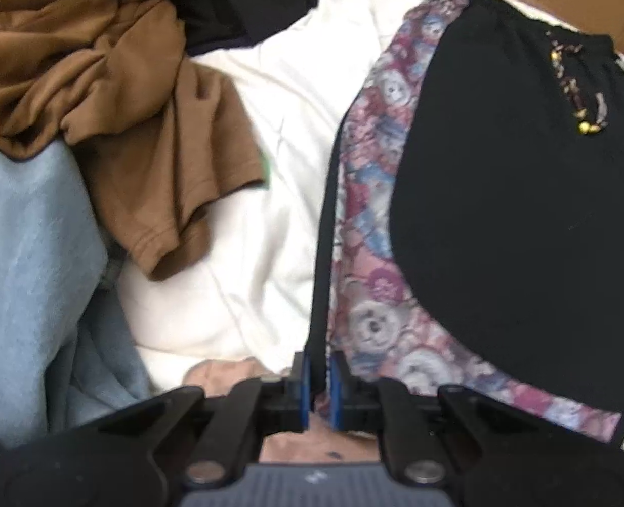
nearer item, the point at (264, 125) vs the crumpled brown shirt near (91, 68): crumpled brown shirt near (91, 68)
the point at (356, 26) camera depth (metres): 0.315
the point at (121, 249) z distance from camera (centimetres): 23.3
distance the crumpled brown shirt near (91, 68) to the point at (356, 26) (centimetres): 25.0
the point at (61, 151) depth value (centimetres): 18.0
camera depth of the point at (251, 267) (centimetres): 23.8
